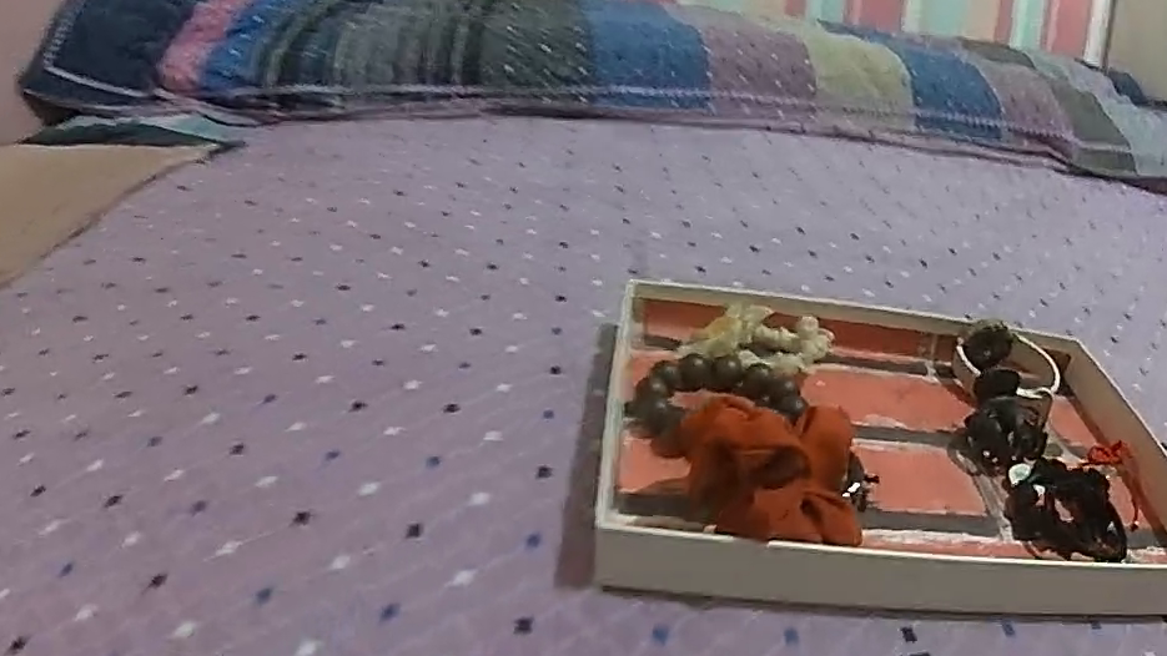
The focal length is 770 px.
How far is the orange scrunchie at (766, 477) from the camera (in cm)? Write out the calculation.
Real size ≈ 5.1 cm
Edge pixels: (755, 539), (763, 408)
Size in pixels = sqrt((763 - 755)^2 + (539 - 408)^2) = 131 px
Distance = focal length * real size / size in pixels = 770 * 5.1 / 131 = 30.0 cm
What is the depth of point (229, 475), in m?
0.37
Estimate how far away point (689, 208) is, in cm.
71.0
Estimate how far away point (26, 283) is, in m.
0.57
